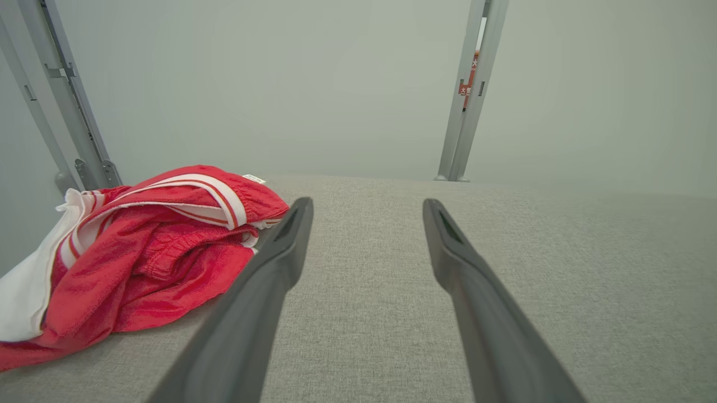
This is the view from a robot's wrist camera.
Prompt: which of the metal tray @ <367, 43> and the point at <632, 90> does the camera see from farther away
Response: no metal tray in this image

Prompt: Is the point at <299, 375> set back farther from the camera than the point at <610, 204>? (Y/N)
Response: N

Prompt: Is the point at <615, 382> nearer to the point the photo was taken from than the point at <455, 198>? (Y/N)
Response: Y

Prompt: How far off is the garment @ <140, 252> from the point at <286, 65>, in cm? Leave out the unit.
Response: 55.7

